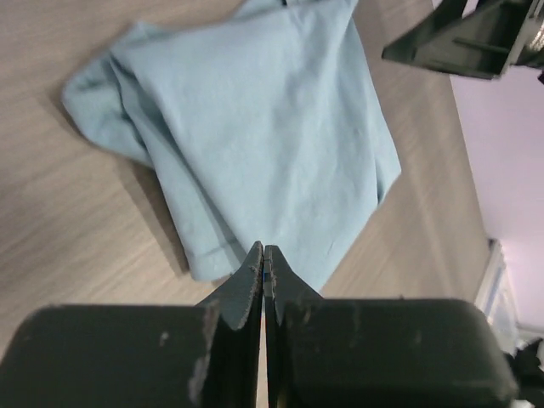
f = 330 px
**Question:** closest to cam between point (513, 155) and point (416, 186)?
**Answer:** Point (416, 186)

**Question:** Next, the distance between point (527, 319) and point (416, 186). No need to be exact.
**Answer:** Approx. 66 cm

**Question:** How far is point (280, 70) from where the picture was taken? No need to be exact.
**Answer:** Approx. 27 cm

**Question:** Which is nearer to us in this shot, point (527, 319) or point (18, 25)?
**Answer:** Point (18, 25)

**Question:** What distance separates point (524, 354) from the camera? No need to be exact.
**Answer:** Approx. 55 cm

